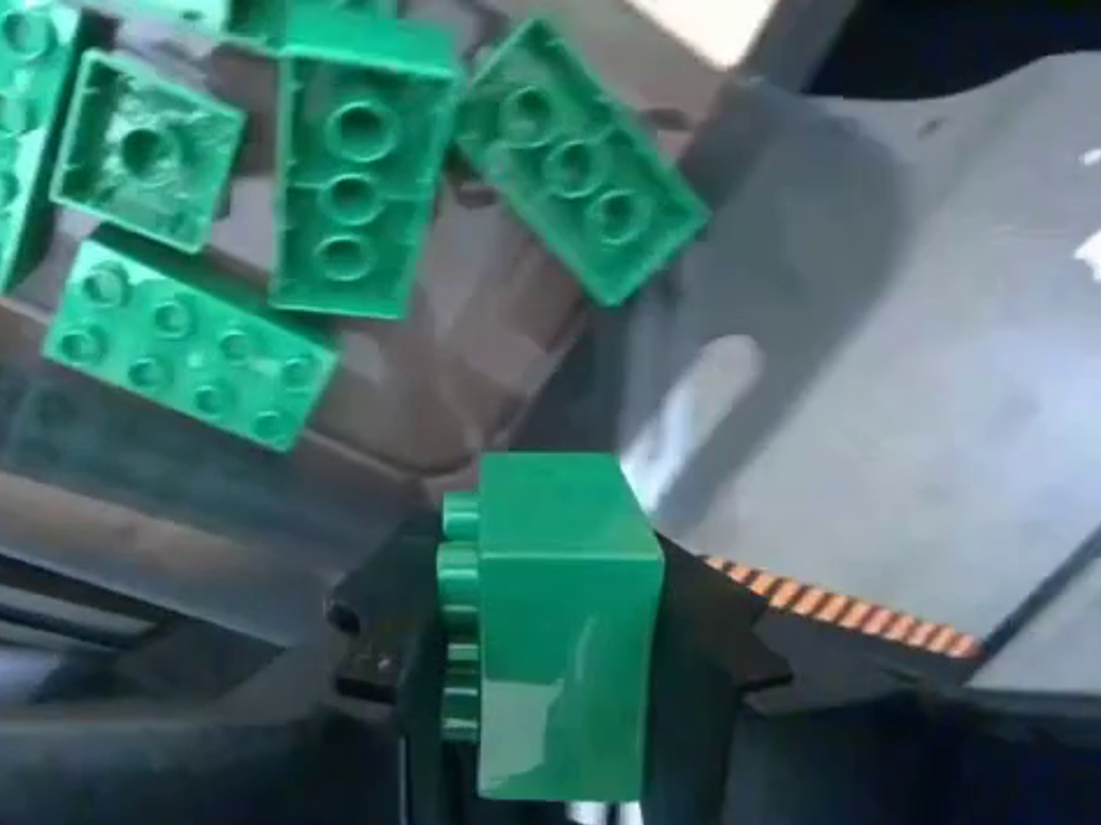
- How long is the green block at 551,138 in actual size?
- 63 millimetres.
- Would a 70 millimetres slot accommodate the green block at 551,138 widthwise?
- Yep.
